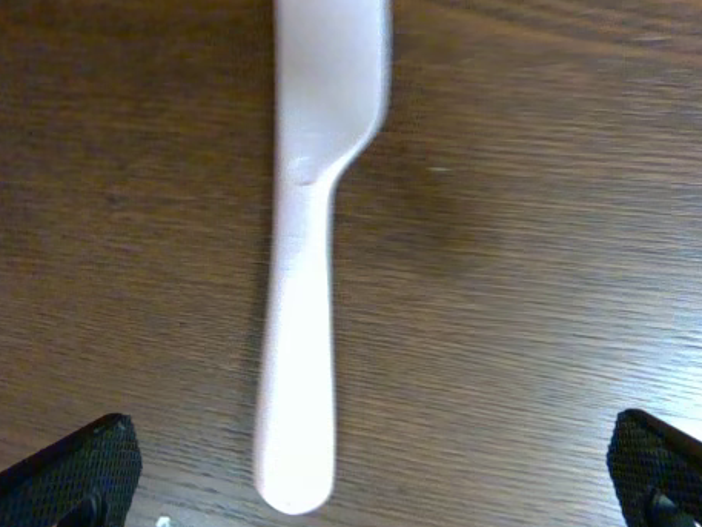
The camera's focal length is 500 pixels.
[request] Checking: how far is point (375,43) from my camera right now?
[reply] About 10.1 cm.
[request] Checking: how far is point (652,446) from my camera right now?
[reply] About 7.9 cm.
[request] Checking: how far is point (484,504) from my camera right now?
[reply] About 14.5 cm.
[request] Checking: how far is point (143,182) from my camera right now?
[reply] About 12.0 cm.
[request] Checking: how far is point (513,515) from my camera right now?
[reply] About 14.5 cm.
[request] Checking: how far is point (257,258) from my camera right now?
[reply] About 12.3 cm.
